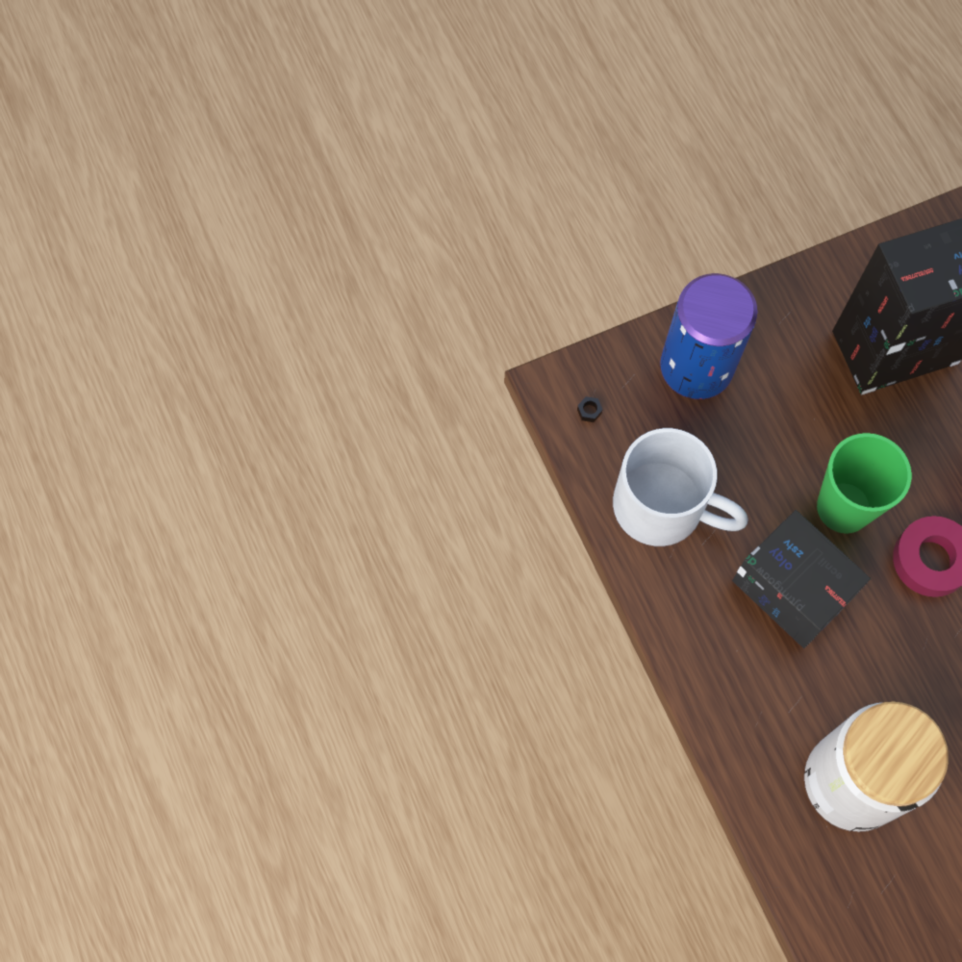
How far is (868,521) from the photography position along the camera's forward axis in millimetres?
1328

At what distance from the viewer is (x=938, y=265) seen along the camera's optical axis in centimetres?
127.0

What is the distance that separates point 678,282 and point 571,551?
0.47 meters

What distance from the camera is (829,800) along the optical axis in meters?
1.24

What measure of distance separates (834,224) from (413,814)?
3.674 ft

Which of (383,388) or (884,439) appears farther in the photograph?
(383,388)

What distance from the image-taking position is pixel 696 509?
1.29m

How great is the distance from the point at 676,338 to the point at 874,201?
129.7 centimetres

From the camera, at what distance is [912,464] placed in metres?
1.39

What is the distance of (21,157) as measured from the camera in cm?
250.0

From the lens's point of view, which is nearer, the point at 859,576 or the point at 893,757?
the point at 893,757

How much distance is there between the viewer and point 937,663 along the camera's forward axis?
4.370 ft

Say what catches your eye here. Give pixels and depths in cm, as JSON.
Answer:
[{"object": "cup", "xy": [862, 482], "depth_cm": 136.8}]

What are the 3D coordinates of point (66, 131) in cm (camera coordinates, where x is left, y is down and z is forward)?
(65.7, -55.5, 251.7)

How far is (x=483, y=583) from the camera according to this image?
2279 millimetres

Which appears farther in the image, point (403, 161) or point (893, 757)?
point (403, 161)

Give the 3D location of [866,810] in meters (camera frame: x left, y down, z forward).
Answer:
(-0.289, 0.247, 1.191)

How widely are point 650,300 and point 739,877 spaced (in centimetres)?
86.8
